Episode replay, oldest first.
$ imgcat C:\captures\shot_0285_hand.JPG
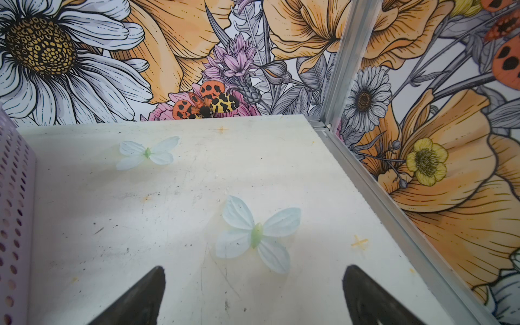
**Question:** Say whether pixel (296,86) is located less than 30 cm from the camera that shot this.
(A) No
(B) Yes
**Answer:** A

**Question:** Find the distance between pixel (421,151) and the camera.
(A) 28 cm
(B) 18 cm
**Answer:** A

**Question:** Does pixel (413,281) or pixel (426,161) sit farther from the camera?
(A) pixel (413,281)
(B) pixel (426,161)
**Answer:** B

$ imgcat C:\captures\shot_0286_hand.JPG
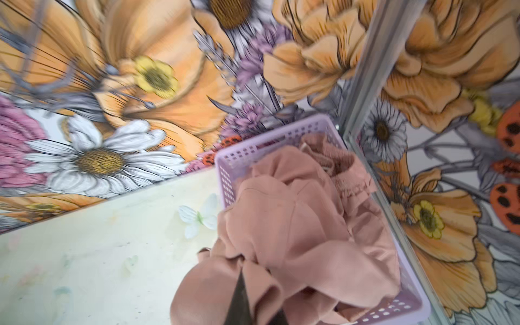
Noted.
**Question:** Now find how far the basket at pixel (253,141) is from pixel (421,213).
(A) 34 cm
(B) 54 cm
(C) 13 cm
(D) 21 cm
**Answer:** A

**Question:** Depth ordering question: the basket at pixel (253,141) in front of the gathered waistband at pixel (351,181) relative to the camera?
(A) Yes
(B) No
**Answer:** B

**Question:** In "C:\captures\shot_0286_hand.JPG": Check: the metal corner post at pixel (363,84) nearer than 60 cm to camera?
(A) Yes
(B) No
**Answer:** A

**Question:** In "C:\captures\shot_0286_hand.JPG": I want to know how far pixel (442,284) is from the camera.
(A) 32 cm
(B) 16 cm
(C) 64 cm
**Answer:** A

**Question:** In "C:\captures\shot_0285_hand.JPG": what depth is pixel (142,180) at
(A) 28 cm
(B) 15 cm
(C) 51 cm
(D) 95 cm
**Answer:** A

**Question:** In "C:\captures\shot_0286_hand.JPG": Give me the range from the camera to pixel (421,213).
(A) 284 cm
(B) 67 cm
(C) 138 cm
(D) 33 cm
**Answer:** D

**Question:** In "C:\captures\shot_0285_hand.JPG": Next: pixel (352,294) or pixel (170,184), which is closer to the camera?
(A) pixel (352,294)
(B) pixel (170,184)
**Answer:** A

